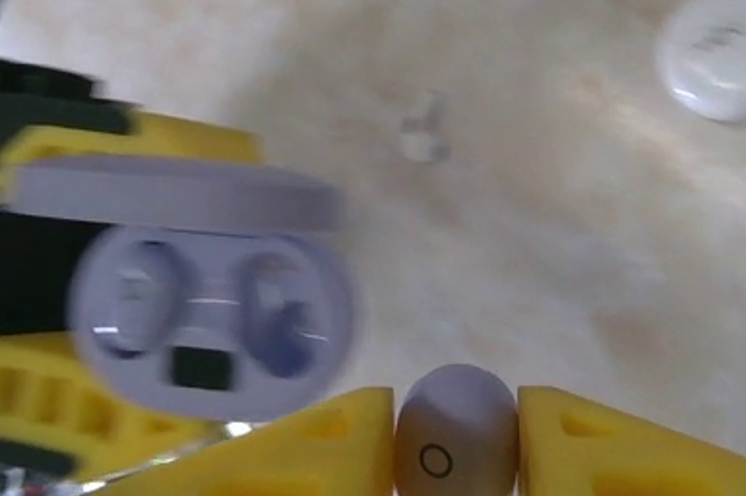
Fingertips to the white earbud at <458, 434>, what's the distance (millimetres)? Around 5 mm to the white earbud at <458, 434>.
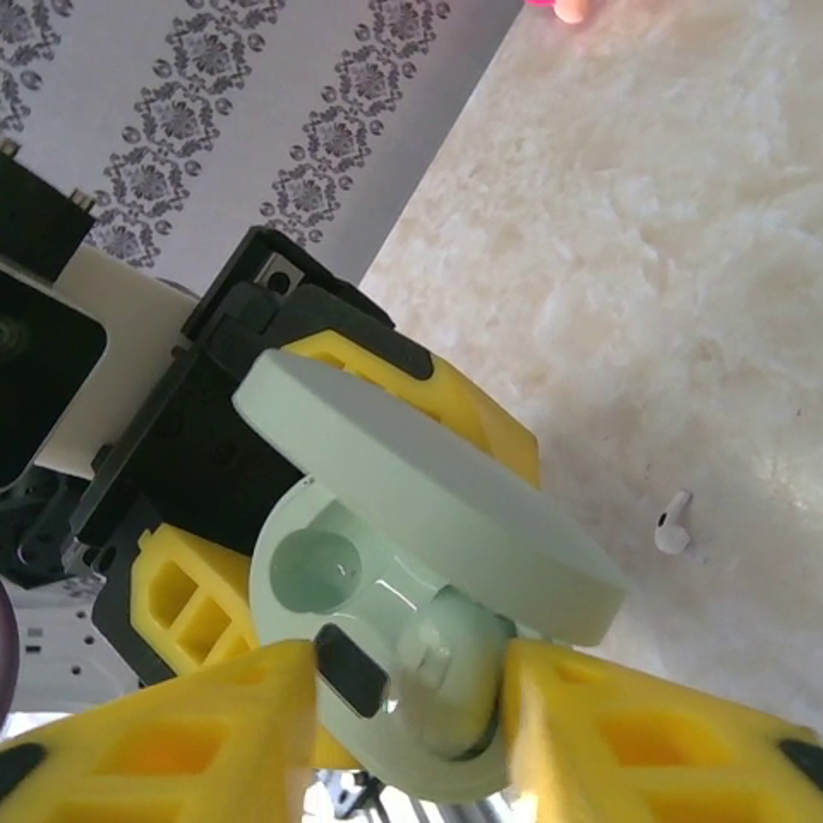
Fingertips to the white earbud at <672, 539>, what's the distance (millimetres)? Around 278 mm to the white earbud at <672, 539>.
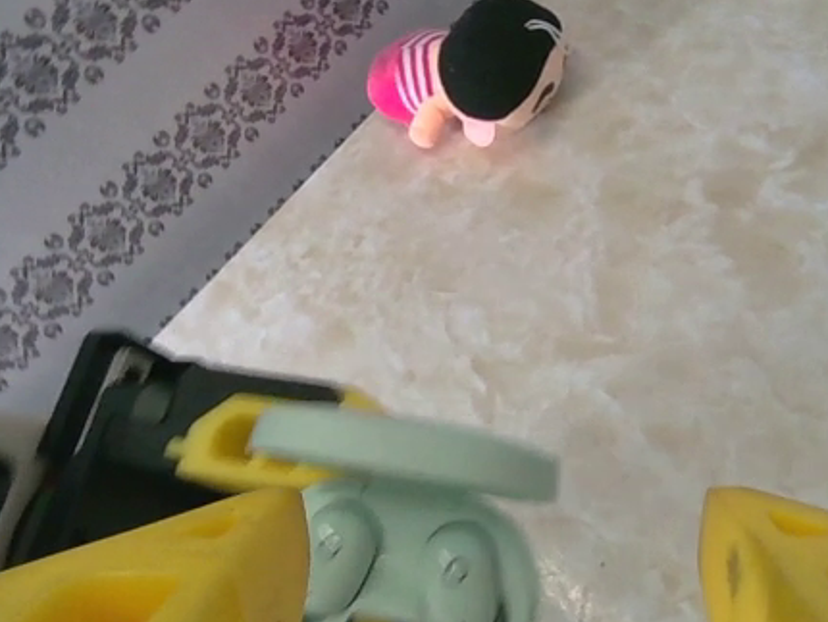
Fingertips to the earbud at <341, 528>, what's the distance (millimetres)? Around 70 mm to the earbud at <341, 528>.
